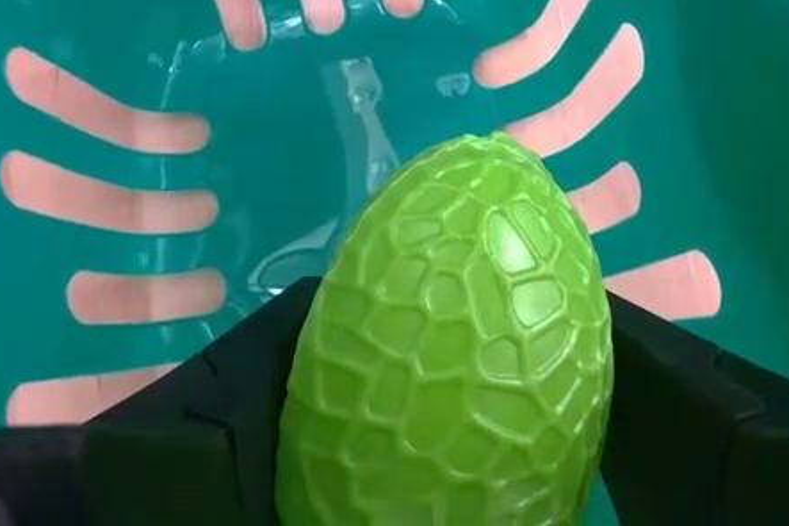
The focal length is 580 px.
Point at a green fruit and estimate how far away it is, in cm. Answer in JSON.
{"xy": [446, 337], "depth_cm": 6.8}
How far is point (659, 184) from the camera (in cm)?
12.6
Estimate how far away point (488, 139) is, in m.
0.09
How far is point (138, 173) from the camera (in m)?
0.18
